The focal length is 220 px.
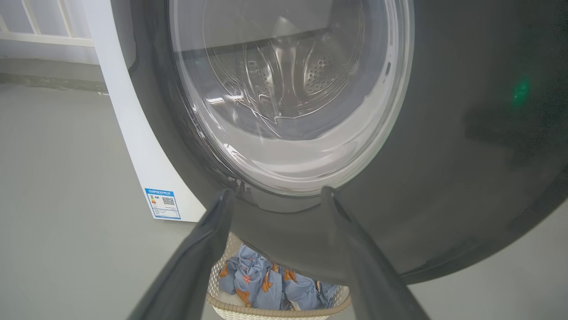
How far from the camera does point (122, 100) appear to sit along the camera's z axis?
0.380 m

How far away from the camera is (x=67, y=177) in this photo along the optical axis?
665mm

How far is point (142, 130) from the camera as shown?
41.4 centimetres

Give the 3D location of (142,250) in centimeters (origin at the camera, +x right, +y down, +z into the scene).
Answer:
(-34.0, 23.0, 52.2)

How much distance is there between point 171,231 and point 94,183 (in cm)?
32.2

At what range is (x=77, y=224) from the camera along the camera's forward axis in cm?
54.7

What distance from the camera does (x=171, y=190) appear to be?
1.663 feet

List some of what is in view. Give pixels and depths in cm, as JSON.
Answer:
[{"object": "basket", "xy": [275, 309], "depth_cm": 41.6}]

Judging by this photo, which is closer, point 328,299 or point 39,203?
point 328,299

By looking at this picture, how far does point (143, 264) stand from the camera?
1.631 ft

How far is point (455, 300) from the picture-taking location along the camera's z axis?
0.522 metres

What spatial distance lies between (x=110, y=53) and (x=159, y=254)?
0.440m

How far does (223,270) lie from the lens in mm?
461

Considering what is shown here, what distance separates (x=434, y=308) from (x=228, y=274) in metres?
0.489

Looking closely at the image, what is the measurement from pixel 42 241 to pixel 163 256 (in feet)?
0.980

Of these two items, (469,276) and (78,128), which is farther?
(78,128)

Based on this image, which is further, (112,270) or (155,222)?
(155,222)

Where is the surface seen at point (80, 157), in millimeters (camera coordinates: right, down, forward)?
(-709, 6, 746)
